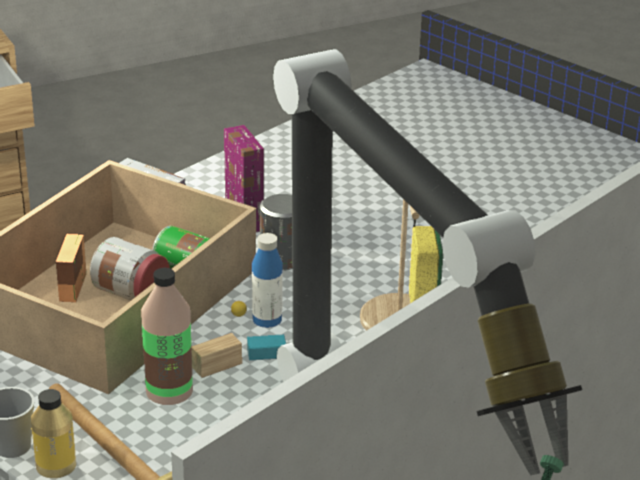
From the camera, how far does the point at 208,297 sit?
7.734 feet

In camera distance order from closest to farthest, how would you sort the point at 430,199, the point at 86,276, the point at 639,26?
the point at 430,199
the point at 86,276
the point at 639,26

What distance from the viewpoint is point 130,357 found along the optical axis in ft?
7.226

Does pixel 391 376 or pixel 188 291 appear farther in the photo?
pixel 188 291

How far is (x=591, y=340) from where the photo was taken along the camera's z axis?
2361 mm

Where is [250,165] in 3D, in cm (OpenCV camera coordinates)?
(-11.7, -12.6, 249.8)

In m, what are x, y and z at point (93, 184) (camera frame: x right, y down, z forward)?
(-0.383, -0.094, 2.503)

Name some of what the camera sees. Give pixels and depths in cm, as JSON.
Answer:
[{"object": "bottle", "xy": [267, 283], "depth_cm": 228.7}]

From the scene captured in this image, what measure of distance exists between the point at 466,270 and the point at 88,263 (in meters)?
1.042

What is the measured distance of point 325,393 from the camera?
6.036 ft

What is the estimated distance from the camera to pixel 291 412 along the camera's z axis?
5.904 feet

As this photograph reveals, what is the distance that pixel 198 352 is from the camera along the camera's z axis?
220.3 centimetres

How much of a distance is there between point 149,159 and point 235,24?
87.1 cm

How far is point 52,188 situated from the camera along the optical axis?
4381 millimetres

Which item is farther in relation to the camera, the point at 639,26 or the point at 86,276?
the point at 639,26

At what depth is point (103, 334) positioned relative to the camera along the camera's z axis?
2.123m

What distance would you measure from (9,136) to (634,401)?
1842 mm

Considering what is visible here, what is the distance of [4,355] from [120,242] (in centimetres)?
26.1
